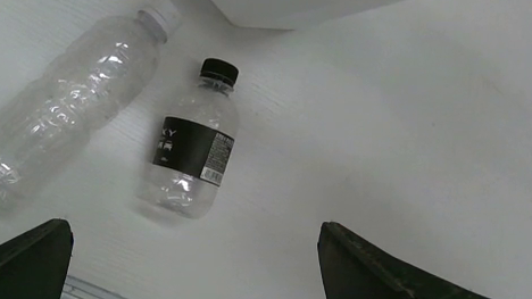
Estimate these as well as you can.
Edge to edge, the black label spans 1.6 inches.
In real life, the black label is about 2.3 inches long.
The depth at the bottle at (86, 85) is 13.9 inches.
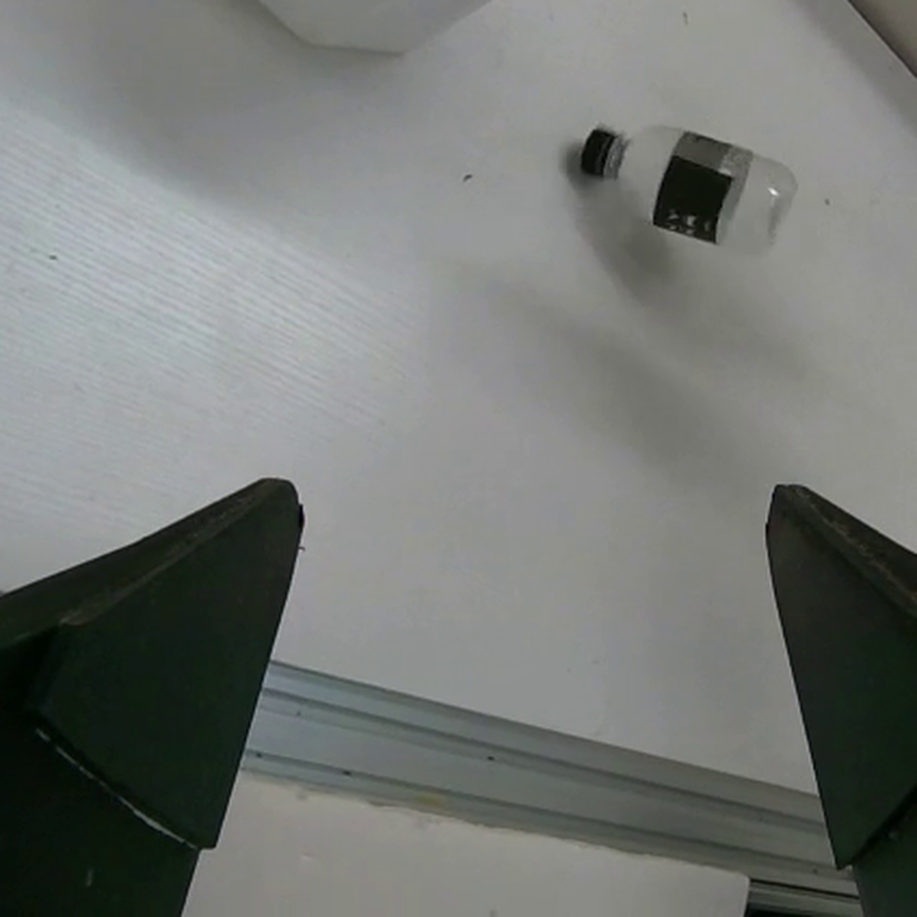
The depth at the black label is 20.4 inches.
